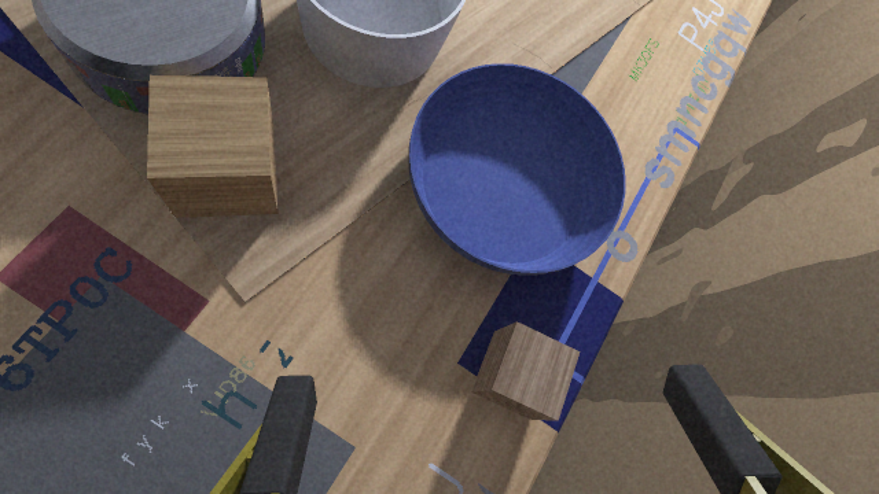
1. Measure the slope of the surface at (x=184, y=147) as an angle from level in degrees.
0
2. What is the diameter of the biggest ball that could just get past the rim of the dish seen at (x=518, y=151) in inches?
4
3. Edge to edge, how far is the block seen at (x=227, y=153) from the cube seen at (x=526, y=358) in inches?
4
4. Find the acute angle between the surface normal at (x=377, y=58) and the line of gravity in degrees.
85
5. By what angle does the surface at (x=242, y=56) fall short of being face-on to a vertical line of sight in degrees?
90
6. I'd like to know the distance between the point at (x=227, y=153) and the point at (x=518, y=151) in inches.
5
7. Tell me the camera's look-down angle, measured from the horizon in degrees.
69
